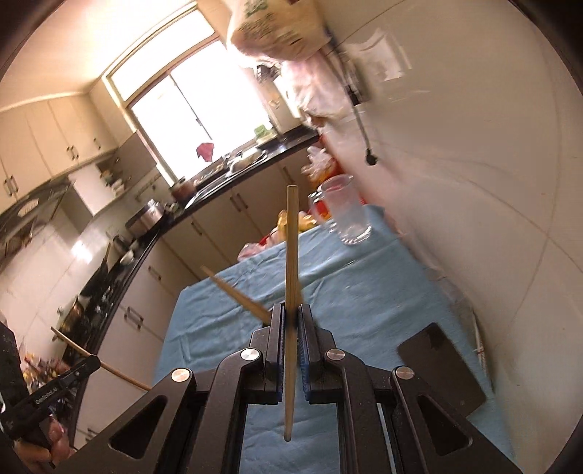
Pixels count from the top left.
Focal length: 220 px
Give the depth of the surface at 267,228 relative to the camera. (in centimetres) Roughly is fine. 167
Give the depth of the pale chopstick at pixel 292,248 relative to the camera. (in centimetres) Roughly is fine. 10
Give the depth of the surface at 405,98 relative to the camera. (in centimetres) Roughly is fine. 30
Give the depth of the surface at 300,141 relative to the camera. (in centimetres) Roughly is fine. 135
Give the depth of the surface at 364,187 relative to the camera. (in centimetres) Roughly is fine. 95
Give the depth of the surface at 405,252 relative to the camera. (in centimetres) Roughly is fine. 42
